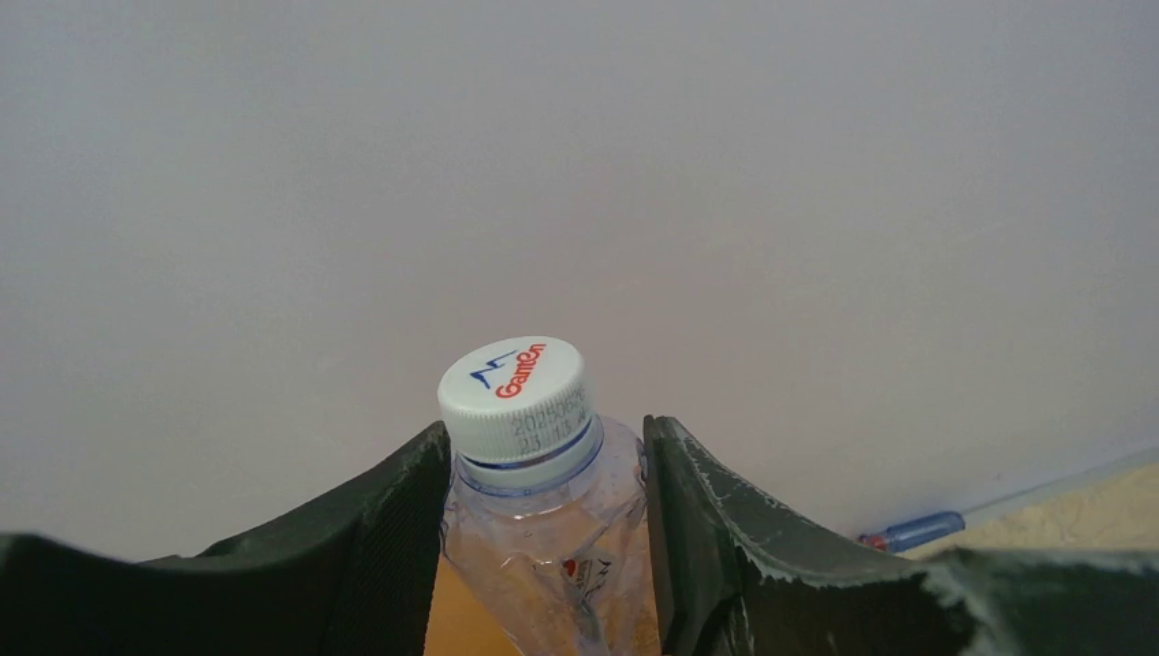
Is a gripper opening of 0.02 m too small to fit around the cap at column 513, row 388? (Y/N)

Y

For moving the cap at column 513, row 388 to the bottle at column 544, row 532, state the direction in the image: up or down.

down

